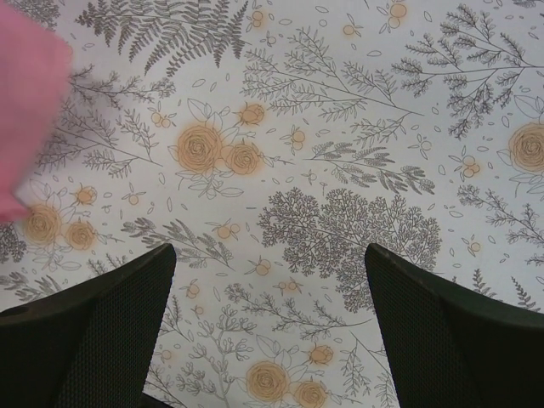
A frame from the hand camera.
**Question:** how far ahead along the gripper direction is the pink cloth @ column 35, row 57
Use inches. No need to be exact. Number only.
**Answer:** 8

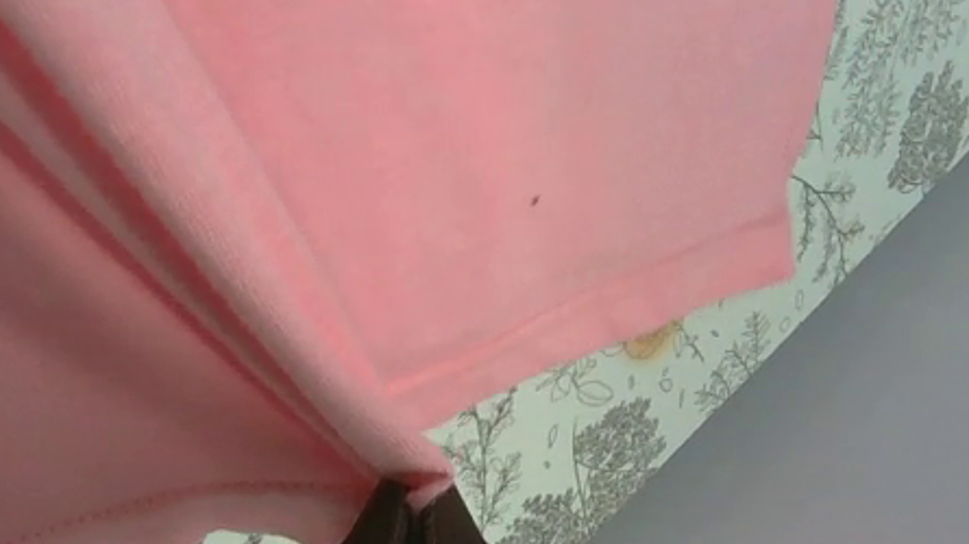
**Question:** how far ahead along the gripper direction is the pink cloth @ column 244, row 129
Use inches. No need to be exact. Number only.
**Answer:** 2

